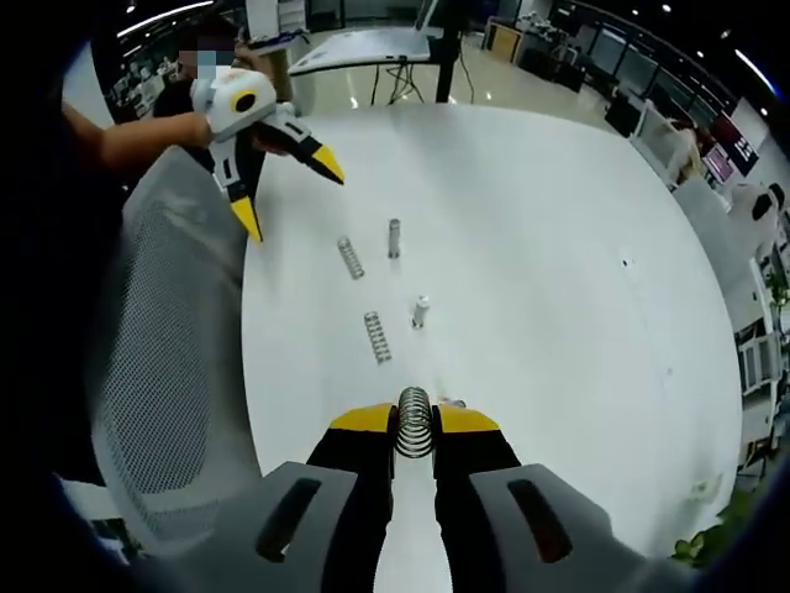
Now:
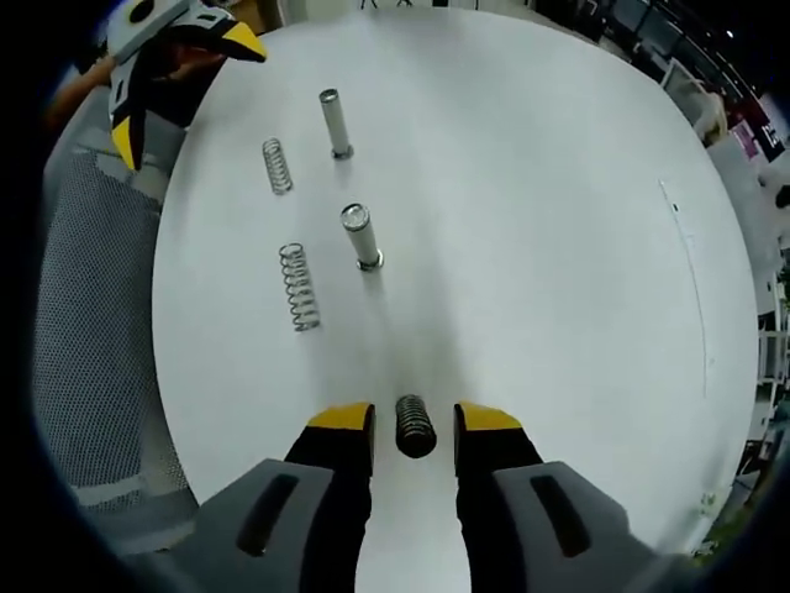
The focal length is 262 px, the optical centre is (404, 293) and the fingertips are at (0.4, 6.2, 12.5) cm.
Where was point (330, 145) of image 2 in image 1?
[386, 248]
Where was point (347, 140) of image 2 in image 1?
[397, 245]
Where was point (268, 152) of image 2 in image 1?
[342, 245]
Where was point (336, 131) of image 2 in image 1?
[392, 241]
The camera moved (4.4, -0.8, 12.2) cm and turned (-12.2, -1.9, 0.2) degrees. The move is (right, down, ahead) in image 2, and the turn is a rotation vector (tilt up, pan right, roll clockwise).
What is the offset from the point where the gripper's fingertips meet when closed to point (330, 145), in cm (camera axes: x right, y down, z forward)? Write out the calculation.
Match in image 1: (386, 248)
Lens distortion: too large to triangulate
Depth: about 17.6 cm
Right of the camera: about -5.8 cm
Down from the camera: about -11.7 cm
Offset = (right, down, depth) - fingertips = (-5.8, -11.7, 17.6) - (0.4, 6.2, 12.5) = (-6.2, -17.9, 5.1) cm
Between the fingers? no
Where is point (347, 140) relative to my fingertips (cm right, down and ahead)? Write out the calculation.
Match in image 1: (397, 245)
Lens distortion: too large to triangulate
Depth: about 16.1 cm
Right of the camera: about -4.1 cm
Down from the camera: about -11.0 cm
Offset = (right, down, depth) - fingertips = (-4.1, -11.0, 16.1) - (0.4, 6.2, 12.5) = (-4.5, -17.2, 3.6) cm
Between the fingers? no
